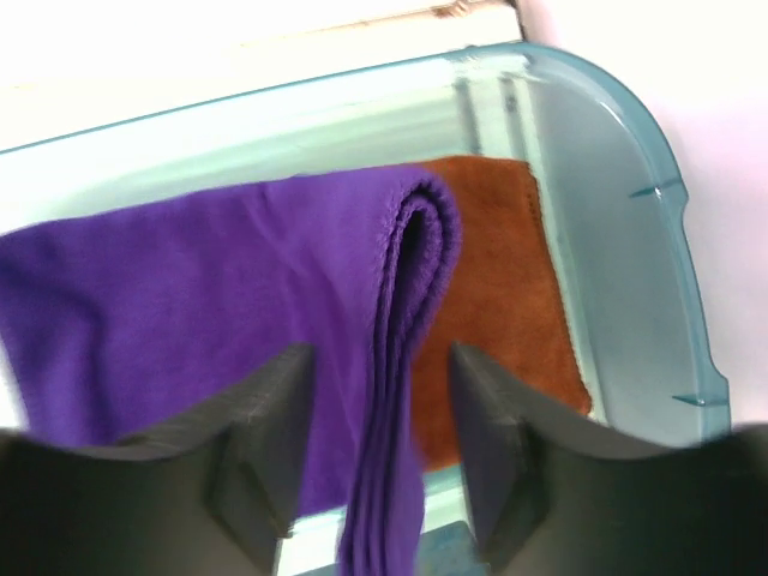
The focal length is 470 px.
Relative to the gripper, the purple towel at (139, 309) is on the left.
